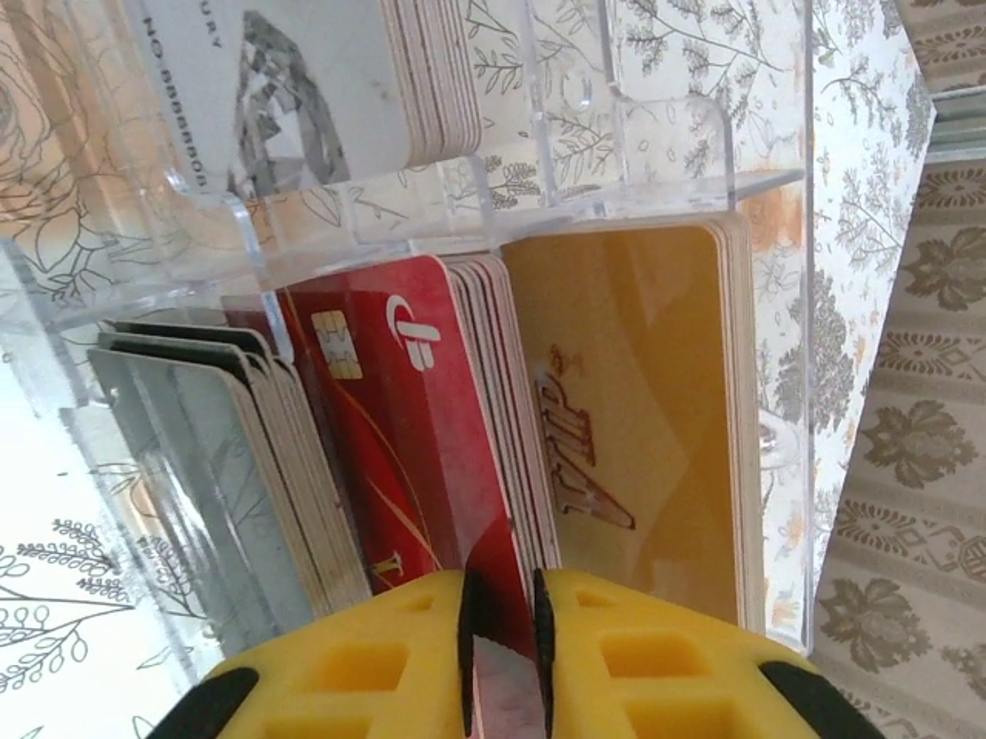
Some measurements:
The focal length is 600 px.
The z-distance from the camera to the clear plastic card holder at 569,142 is 19.4 cm.
